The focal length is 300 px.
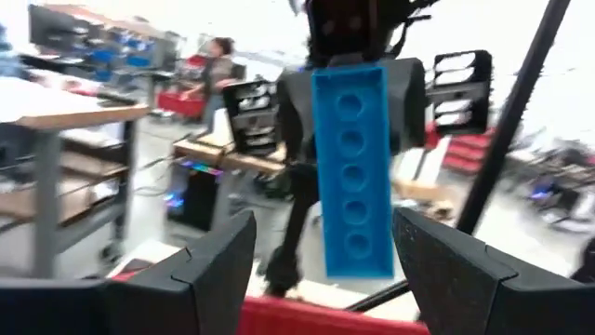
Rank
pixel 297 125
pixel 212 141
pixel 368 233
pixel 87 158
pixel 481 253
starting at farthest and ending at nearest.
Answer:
pixel 212 141 → pixel 87 158 → pixel 297 125 → pixel 368 233 → pixel 481 253

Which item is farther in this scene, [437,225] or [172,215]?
[172,215]

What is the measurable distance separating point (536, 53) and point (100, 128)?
6.086 ft

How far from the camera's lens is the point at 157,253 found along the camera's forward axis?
0.827 metres

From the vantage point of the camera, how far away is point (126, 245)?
6.703 ft

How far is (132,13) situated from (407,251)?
217.10 inches

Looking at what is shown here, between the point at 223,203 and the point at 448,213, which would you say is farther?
the point at 448,213

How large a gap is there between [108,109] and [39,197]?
0.485m

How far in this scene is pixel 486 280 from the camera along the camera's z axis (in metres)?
0.061

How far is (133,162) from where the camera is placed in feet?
5.848

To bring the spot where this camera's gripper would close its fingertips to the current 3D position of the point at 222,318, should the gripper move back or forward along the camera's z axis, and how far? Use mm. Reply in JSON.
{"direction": "back", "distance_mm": 37}

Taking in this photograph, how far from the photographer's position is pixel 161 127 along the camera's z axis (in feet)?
14.977

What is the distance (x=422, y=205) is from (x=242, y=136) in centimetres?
359.0

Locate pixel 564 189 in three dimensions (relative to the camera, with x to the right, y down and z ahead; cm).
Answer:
(384.2, 27.2, 431.4)

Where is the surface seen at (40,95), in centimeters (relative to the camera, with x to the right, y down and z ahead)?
(-115.8, -33.6, 133.0)

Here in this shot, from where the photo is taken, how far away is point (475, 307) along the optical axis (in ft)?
0.211

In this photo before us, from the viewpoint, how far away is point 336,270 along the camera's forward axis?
0.490 feet

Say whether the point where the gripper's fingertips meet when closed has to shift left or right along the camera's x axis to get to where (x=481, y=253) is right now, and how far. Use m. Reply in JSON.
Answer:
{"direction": "right", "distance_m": 0.032}

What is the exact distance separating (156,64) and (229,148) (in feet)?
10.570

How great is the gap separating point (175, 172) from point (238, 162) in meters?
0.804

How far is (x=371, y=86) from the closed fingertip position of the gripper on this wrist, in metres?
0.068

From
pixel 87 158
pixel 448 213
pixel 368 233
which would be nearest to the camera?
pixel 368 233

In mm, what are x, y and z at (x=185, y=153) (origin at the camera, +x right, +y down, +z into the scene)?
(-802, -123, 2113)

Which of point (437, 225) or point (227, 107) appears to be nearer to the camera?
point (437, 225)

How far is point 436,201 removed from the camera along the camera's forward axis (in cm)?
350.6

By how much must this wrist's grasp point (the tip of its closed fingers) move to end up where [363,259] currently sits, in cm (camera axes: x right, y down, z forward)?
(2.1, 2.4, 3.8)

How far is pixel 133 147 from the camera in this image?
5.760ft
